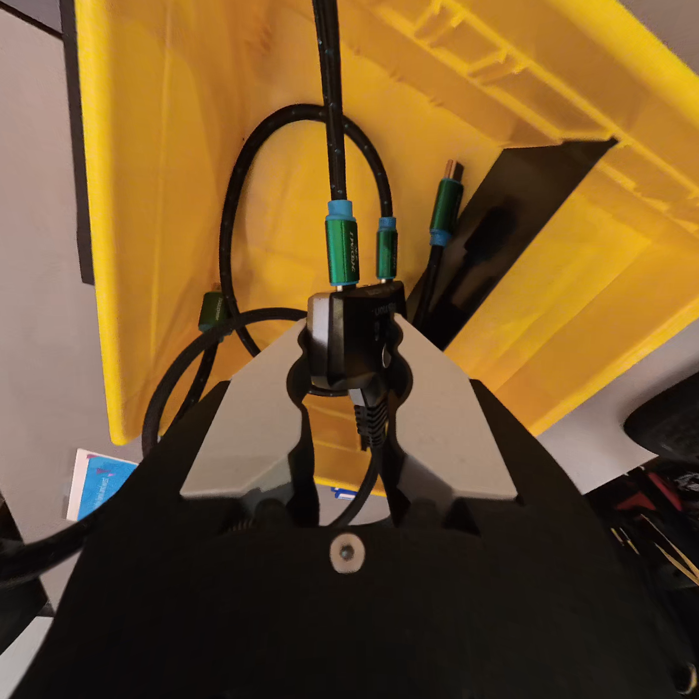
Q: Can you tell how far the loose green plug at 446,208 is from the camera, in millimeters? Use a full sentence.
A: The loose green plug at 446,208 sits 163 mm from the camera.
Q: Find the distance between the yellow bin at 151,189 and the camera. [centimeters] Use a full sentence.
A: Looking through the camera, the yellow bin at 151,189 is about 10.0 cm away.
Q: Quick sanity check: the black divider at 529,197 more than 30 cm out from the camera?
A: No
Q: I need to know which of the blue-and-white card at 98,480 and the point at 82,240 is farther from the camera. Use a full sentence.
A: Depth comparison of the blue-and-white card at 98,480 and the point at 82,240: the farther is the blue-and-white card at 98,480.
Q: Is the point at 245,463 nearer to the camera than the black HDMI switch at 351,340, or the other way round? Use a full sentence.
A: Comparing the black HDMI switch at 351,340 with the point at 245,463, the nearer to the camera is the point at 245,463.
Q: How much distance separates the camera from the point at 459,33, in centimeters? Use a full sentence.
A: From where the picture was taken, the point at 459,33 is about 8.8 cm away.
